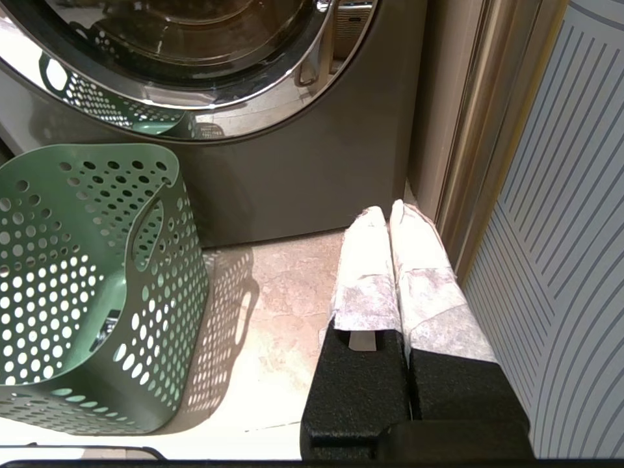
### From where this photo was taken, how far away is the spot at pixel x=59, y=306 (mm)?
772

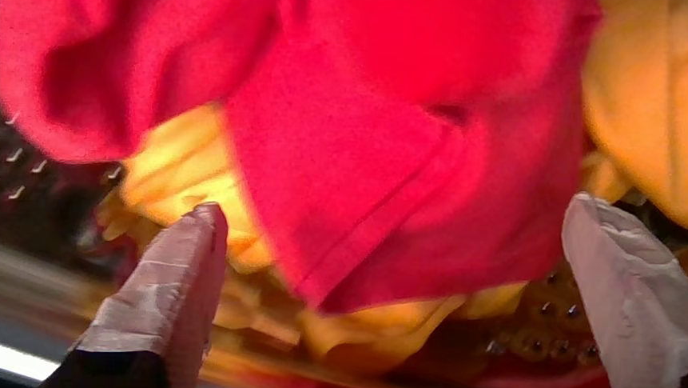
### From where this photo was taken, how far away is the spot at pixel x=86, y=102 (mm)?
130

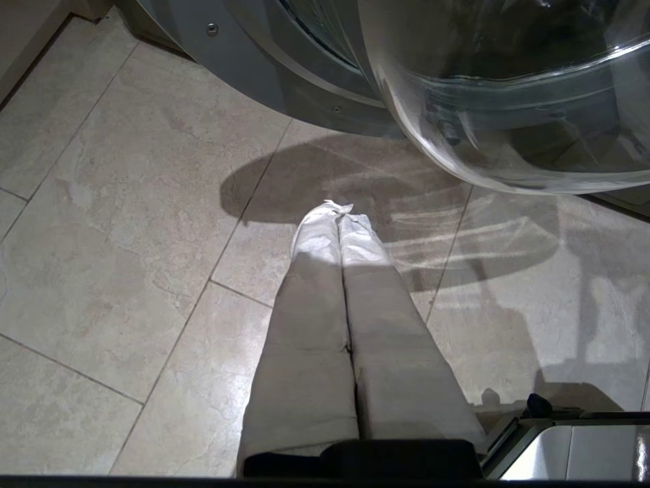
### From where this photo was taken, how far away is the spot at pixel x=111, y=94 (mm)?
778

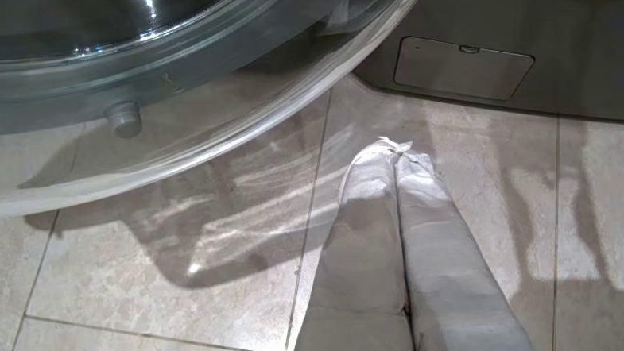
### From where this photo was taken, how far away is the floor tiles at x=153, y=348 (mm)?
649

